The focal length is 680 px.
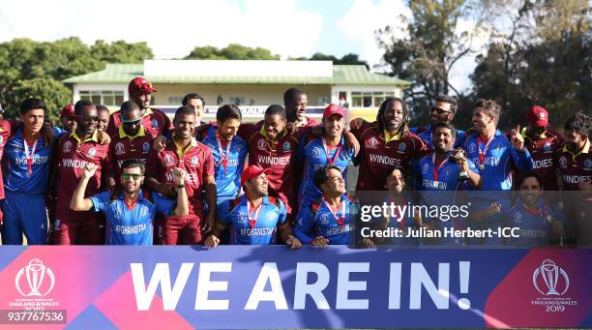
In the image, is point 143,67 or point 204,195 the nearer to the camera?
point 204,195

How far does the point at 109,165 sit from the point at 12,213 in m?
1.30

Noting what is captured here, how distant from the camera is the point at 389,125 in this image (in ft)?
24.0

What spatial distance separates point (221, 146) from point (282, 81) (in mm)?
51145

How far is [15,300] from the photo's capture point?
6188 millimetres

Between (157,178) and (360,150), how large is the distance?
87.0 inches

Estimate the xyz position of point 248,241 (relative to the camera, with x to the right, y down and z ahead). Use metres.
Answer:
(-0.47, 0.75, 6.73)

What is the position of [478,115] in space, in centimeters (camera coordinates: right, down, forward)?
(198, -53, 740)

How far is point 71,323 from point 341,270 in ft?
8.23

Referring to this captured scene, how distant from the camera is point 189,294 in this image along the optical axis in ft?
20.5

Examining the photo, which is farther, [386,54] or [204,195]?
[386,54]

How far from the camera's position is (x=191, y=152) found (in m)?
6.99

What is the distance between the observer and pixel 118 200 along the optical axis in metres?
6.75

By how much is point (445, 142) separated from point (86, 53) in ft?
219

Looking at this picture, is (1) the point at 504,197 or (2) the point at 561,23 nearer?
(1) the point at 504,197

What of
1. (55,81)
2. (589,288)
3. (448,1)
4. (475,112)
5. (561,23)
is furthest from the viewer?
(55,81)

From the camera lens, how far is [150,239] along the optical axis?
6.79 meters

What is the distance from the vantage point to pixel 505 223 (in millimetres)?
7023

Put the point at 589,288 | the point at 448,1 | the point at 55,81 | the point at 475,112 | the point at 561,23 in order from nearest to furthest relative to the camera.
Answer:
the point at 589,288, the point at 475,112, the point at 561,23, the point at 448,1, the point at 55,81

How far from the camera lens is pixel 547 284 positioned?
249 inches

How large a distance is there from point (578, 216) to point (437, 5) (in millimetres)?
46274

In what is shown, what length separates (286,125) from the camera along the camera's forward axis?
7488 millimetres

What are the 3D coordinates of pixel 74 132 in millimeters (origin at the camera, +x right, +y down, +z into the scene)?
(-2394, -355, 7363)
